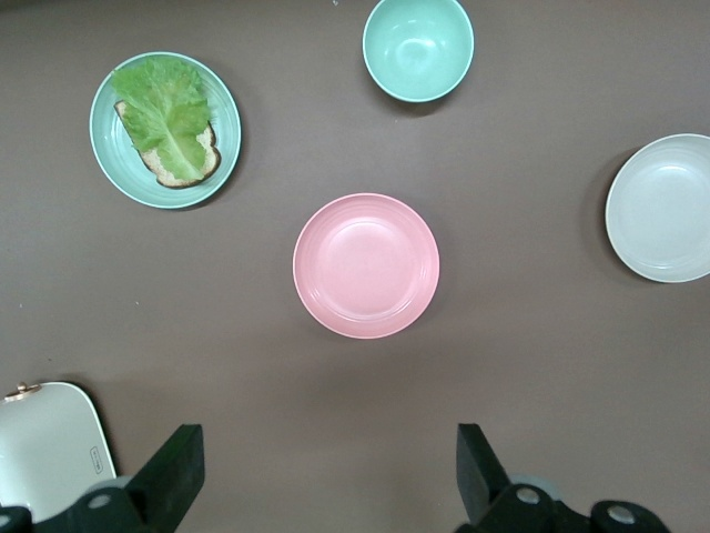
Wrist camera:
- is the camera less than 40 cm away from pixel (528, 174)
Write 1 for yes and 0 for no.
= 0
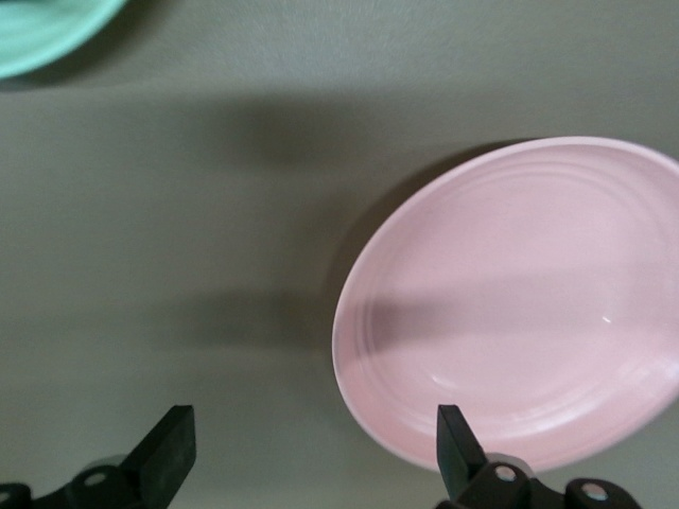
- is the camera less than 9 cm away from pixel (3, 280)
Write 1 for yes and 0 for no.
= 0
